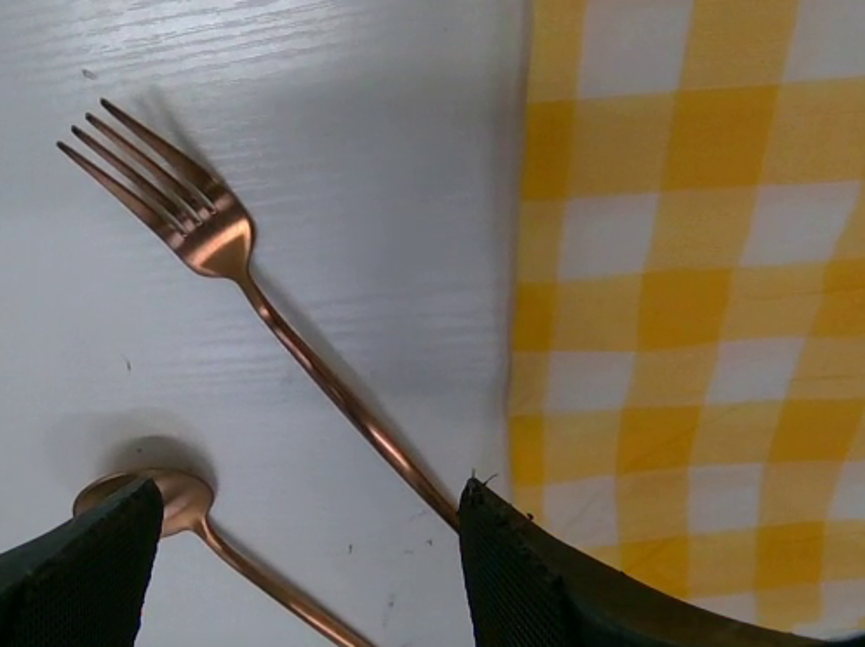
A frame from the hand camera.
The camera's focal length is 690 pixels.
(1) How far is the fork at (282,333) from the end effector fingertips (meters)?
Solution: 0.087
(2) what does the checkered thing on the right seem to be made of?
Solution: fabric, maybe cotton
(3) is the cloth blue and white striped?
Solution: no, it's yellow and white checkered
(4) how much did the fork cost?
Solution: can't tell from the photo
